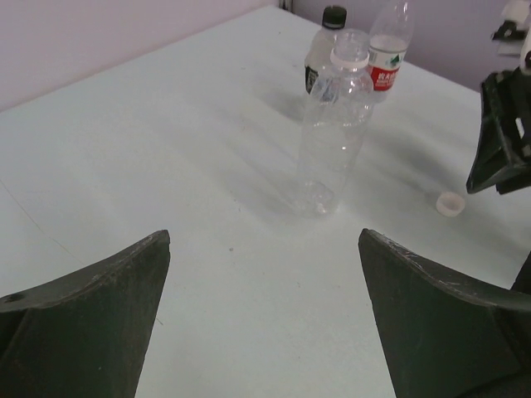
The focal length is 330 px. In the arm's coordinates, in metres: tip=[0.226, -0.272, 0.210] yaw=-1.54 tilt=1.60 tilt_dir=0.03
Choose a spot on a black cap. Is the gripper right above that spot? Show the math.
Black cap: pixel (334, 14)
Where the gripper would land: (263, 360)
Gap right in the image ≈ 0.089 m
Gap up in the image ≈ 0.361 m
Image right, in the arm's axes = (cos(yaw), sin(yaw)) = (cos(-1.54), sin(-1.54)) = (0.031, -1.000)
Image up, in the arm's axes = (-sin(yaw), cos(yaw)) = (1.000, 0.031)
Move = gap right × image right + gap up × image up = 0.089 × (0.031, -1.000) + 0.361 × (1.000, 0.031) = (0.364, -0.078) m
Goal = tip + move = (0.226, -0.272) + (0.364, -0.078) = (0.590, -0.350) m
Distance to move = √(0.364² + (-0.078)²) = 0.372 m
Lined up (within 0.02 m)? 0.372 ≥ 0.02, so no
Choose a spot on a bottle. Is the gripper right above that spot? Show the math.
Bottle: pixel (338, 114)
Where the gripper would land: (263, 360)
Gap right in the image ≈ 0.065 m
Gap up in the image ≈ 0.159 m
Image right, in the arm's axes = (cos(yaw), sin(yaw)) = (cos(-1.54), sin(-1.54)) = (0.031, -1.000)
Image up, in the arm's axes = (-sin(yaw), cos(yaw)) = (1.000, 0.031)
Move = gap right × image right + gap up × image up = 0.065 × (0.031, -1.000) + 0.159 × (1.000, 0.031) = (0.161, -0.060) m
Goal = tip + move = (0.226, -0.272) + (0.161, -0.060) = (0.387, -0.332) m
Distance to move = √(0.161² + (-0.060)²) = 0.172 m
Lined up (within 0.02 m)? 0.172 ≥ 0.02, so no
